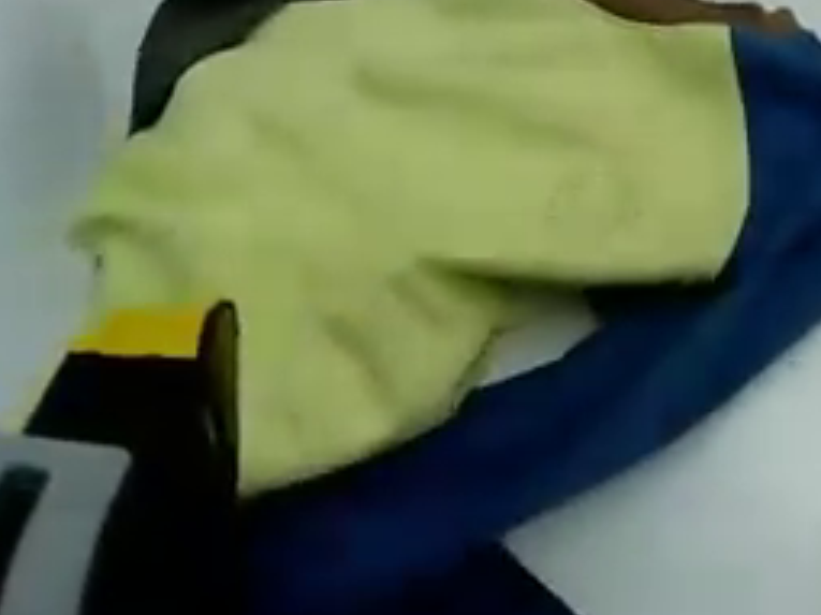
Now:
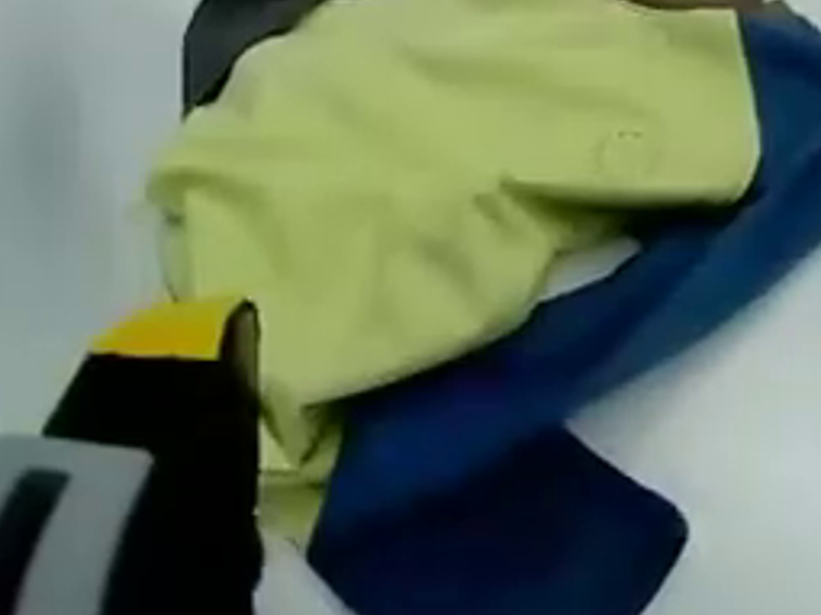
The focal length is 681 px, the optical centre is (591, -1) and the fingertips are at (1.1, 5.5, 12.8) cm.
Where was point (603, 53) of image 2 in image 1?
[576, 75]
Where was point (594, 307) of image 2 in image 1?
[541, 400]
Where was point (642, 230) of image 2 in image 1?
[604, 302]
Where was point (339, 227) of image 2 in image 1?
[263, 285]
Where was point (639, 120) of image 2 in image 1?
[609, 160]
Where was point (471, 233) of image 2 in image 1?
[405, 300]
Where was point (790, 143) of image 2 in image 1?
[785, 195]
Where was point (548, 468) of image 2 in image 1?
[478, 590]
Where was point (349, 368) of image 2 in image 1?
[259, 456]
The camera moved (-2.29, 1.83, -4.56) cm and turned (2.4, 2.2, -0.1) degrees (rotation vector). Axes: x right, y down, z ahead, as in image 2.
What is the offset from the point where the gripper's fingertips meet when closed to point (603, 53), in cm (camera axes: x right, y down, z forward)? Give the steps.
Match in image 1: (576, 75)
Lens distortion: small
Corrected for the turn = (576, 75) rotated by (-2.4, -2.2, 0.1) degrees = (549, 104)
Disparity in x = 549 - 603 = -54 px
Pixels from centre = 549 - 591 = -42 px
Depth = (focal length · move right - pixels from centre · move ahead) / disparity = (681 · (-2.29) - (-42) · (-4.56)) / (-54) = (-1559.49 - 191.52) / (-54) = -1751.01 / (-54) = 32.4 cm
Right of the camera = (x - centre x) · depth / focal length = (603 - 591) · 32.4 / 681 = 0.6 cm
Down from the camera = (y - centre y) · depth / focal length = (53 - (-1)) · 32.4 / 681 = 2.6 cm
From the fingertips = (right, down, depth) - fingertips = (0.6, 2.6, 32.4) - (1.1, 5.5, 12.8) = (-0.5, -2.9, 19.6) cm
Between the fingers? no
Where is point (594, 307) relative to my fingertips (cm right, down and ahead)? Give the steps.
Match in image 1: (541, 400)
Lens distortion: too large to triangulate
Estimated depth ≈ 20.7 cm
Right of the camera ≈ 0.1 cm
Down from the camera ≈ 10.1 cm
From the fingertips = (right, down, depth) - fingertips = (0.1, 10.1, 20.7) - (1.1, 5.5, 12.8) = (-1.0, 4.6, 7.9) cm
Between the fingers? no
